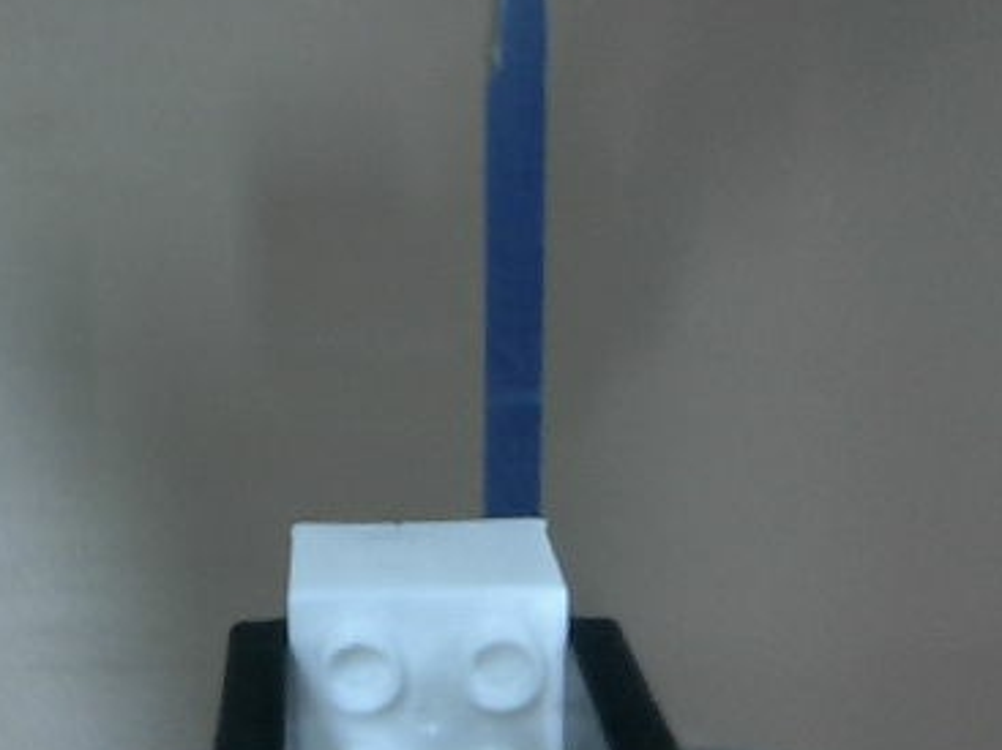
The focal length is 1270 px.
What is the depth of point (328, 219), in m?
0.21
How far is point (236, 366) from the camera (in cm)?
21.6
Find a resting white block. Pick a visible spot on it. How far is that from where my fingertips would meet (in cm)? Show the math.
Where the fingertips would meet: at (422, 698), depth ≈ 16.0 cm
Resting white block: at (430, 623), depth ≈ 14.3 cm
Ahead = object depth − fingertip depth = 14.3 − 16.0 = -1.7 cm
Right of the fingertips ≈ 0.0 cm
Down from the fingertips ≈ -1.5 cm
Total distance = √(ahead² + right² + down²) = √((-1.7)² + 0.0² + (-1.5)²) = 2.3 cm
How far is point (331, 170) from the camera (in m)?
0.21
